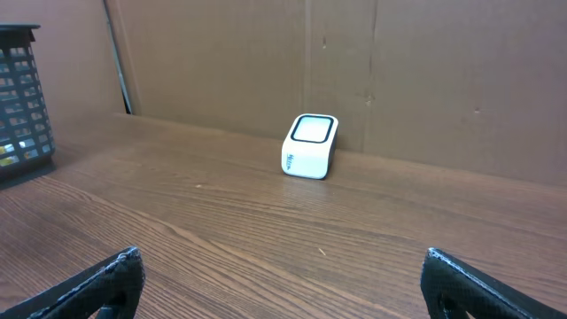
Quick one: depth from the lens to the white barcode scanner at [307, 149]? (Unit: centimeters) 52.2
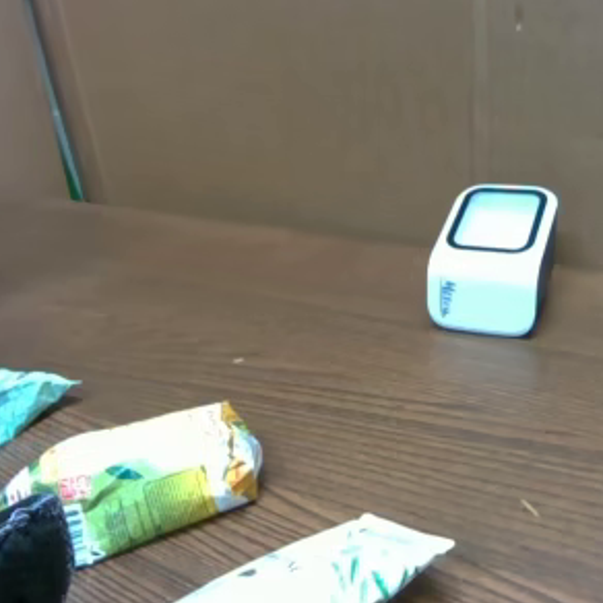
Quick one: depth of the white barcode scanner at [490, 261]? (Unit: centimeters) 52.2
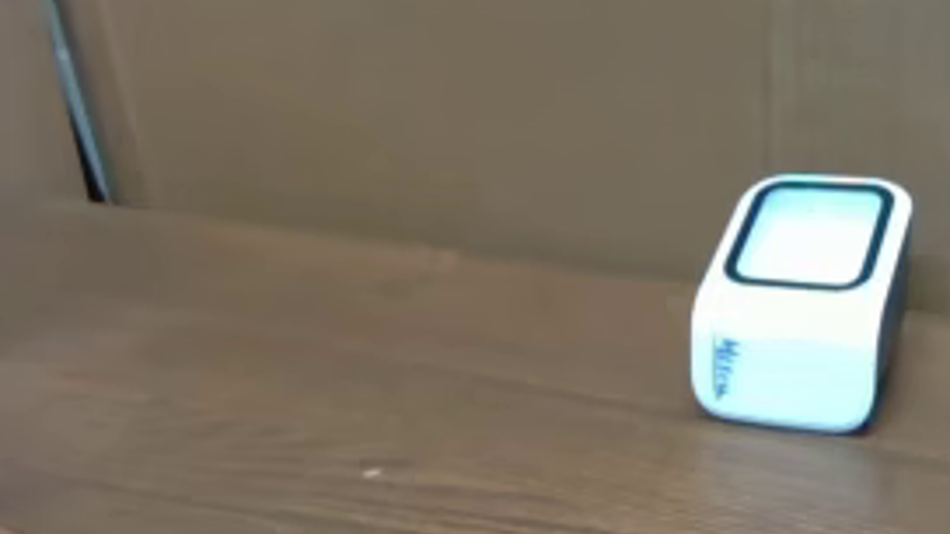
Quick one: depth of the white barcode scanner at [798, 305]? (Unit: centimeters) 52.2
